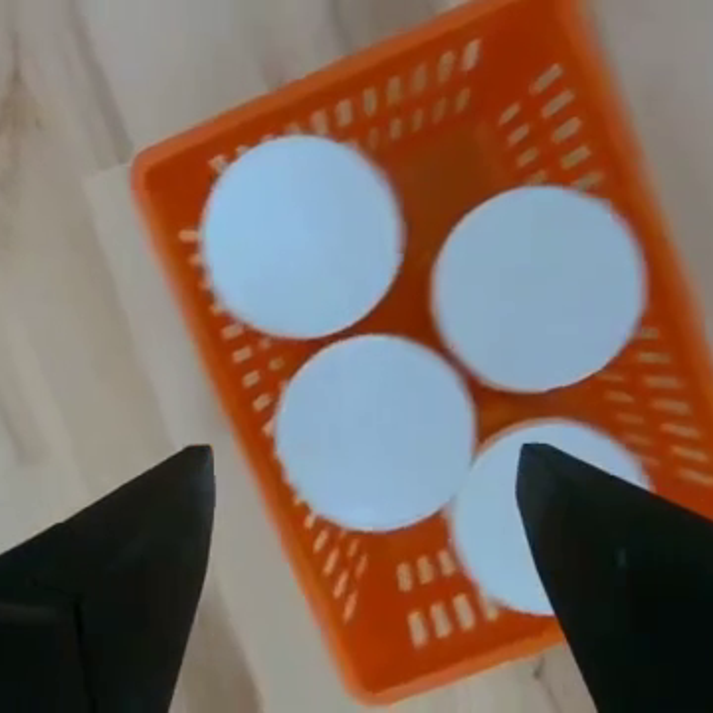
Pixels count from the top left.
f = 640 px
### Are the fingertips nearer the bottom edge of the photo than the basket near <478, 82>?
yes

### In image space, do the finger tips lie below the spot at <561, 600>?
no

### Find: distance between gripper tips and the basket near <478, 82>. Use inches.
4.8 inches

